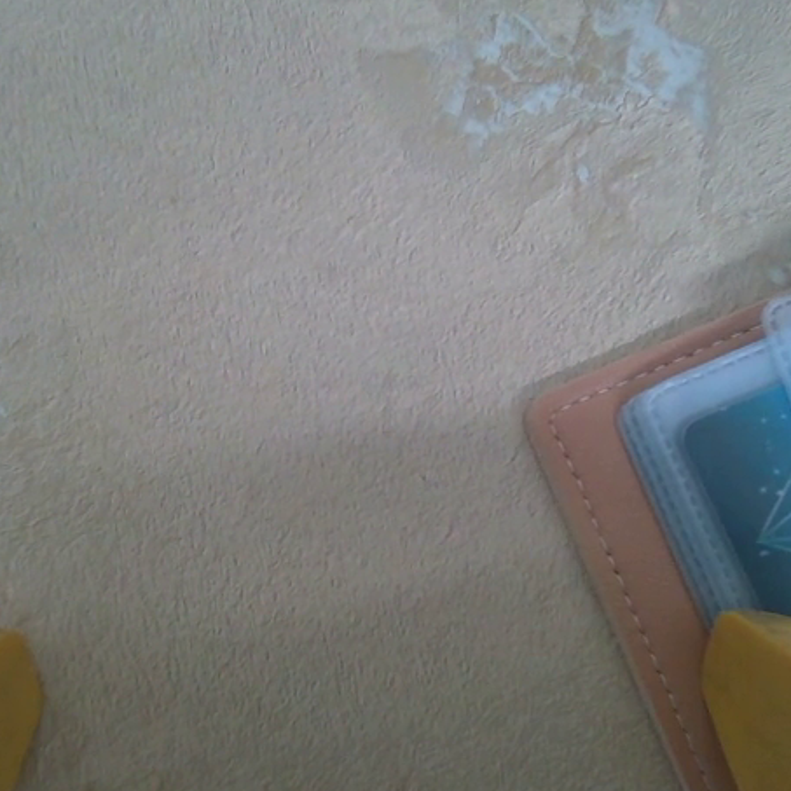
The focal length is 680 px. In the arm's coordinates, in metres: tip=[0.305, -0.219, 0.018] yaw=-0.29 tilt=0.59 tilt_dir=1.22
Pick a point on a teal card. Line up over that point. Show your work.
Teal card: pixel (772, 510)
Spot straight below the gripper: (359, 643)
Error right in the image ~ 0.056 m
Error up in the image ~ 0.020 m
Image right, in the arm's axes = (cos(yaw), sin(yaw)) = (cos(-0.29), sin(-0.29)) = (0.958, -0.286)
Image up, in the arm's axes = (-sin(yaw), cos(yaw)) = (0.286, 0.958)
Move = error right * image right + error up * image up = 0.056 * (0.958, -0.286) + 0.020 * (0.286, 0.958) = (0.059, 0.003) m
Goal = tip + move = (0.305, -0.219) + (0.059, 0.003) = (0.364, -0.216) m
Length of the move = sqrt(0.059**2 + 0.003**2) = 0.059 m
Lined up before the move (within 0.02 m)? 0.059 >= 0.02, so no
